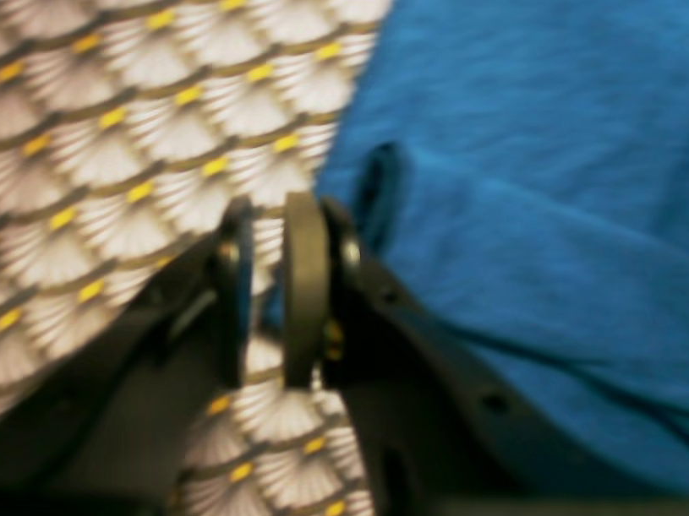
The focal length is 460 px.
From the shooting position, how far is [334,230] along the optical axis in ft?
0.338

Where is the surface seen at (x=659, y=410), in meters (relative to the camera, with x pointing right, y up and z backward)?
(0.127, -0.063, -0.209)

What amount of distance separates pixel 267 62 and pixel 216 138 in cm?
3.5

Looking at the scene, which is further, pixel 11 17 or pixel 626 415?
pixel 626 415

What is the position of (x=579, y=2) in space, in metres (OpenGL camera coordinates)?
(0.094, 0.105, -0.202)

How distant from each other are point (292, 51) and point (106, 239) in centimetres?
9.8

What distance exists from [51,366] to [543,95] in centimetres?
21.4

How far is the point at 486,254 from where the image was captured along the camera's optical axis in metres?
0.182

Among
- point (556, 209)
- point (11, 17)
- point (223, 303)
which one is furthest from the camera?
point (556, 209)

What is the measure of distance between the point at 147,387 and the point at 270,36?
144 millimetres

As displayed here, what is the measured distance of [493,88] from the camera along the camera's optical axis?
0.630 feet

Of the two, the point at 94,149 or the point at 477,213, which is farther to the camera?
the point at 477,213

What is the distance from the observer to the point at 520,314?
0.614 feet

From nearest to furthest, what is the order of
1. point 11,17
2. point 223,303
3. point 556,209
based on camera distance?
point 223,303 < point 11,17 < point 556,209

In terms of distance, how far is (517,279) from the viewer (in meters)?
0.187

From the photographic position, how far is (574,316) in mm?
193

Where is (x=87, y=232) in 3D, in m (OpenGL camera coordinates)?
(-0.090, 0.009, -0.149)

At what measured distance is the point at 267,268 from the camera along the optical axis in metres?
0.168

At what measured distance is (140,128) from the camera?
15.4 centimetres

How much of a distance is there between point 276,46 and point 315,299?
0.379 feet

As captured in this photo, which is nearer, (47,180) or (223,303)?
(223,303)

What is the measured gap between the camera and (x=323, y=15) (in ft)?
0.571

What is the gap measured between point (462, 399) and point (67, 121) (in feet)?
0.504
